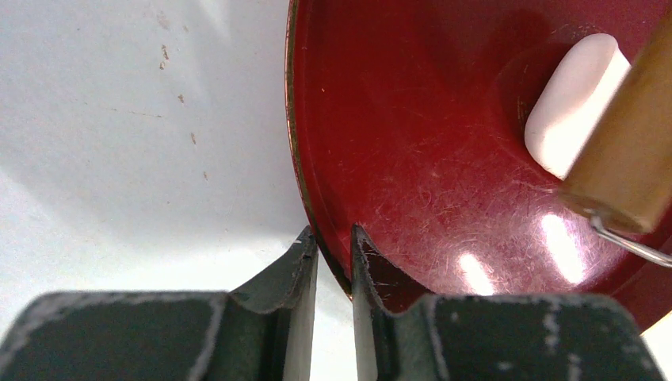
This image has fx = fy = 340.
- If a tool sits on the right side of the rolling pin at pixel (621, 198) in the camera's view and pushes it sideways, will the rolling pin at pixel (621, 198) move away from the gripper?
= no
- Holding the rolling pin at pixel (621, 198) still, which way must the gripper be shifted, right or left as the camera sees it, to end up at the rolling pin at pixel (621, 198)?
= right
